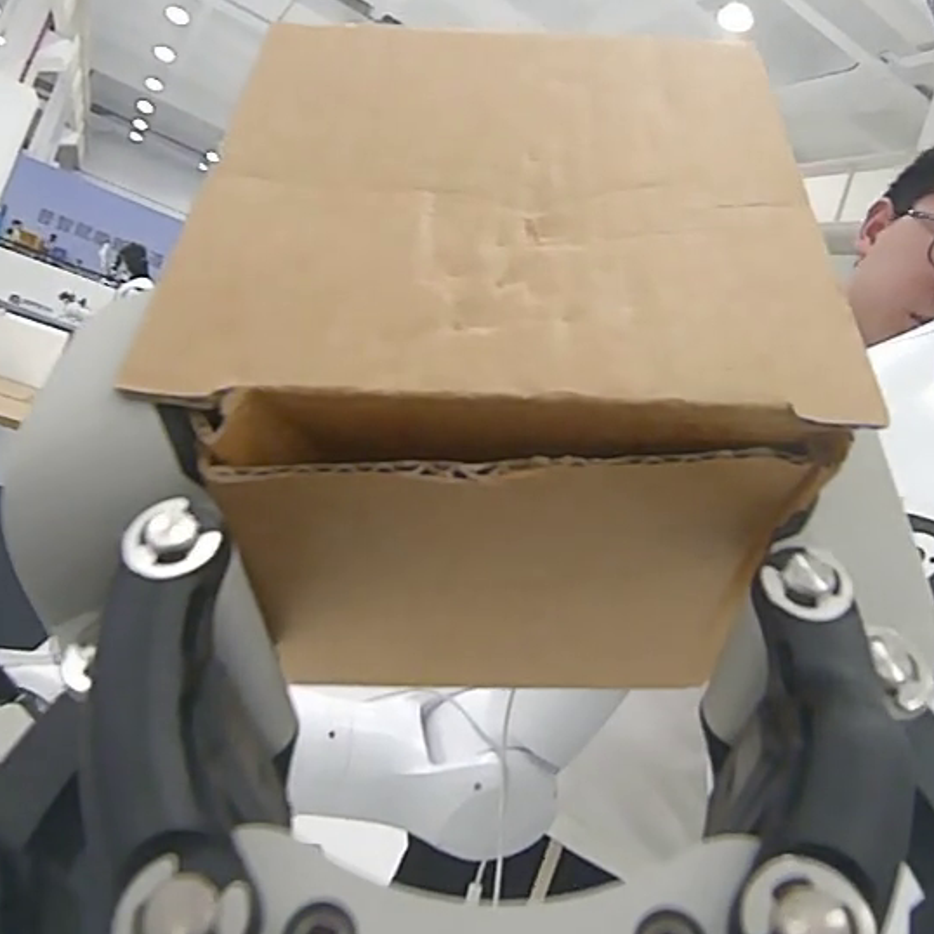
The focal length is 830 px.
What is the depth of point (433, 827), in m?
0.582
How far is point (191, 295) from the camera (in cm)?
10.1
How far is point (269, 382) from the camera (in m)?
0.093
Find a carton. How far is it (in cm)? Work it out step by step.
Position in the image: (493, 346)
Endpoints: (128, 347), (872, 376)
Size in the image = √((872 - 128)² + (376 - 347)²) = 745 px
Real size ≈ 8.6 cm
Depth = focal length · real size / size in the image = 830 · 8.6 / 745 = 9.6 cm
